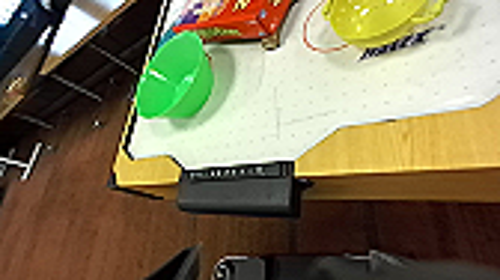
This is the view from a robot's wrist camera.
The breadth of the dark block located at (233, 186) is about 7.2 cm.
